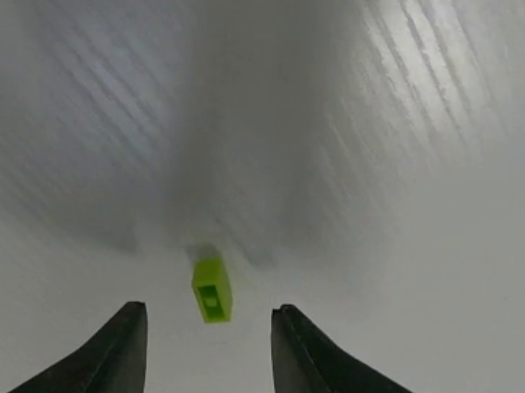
So how far away from us is the green lego @ [209, 282] in this picture? No need to be exact. Write numbers in words.

Sixteen centimetres

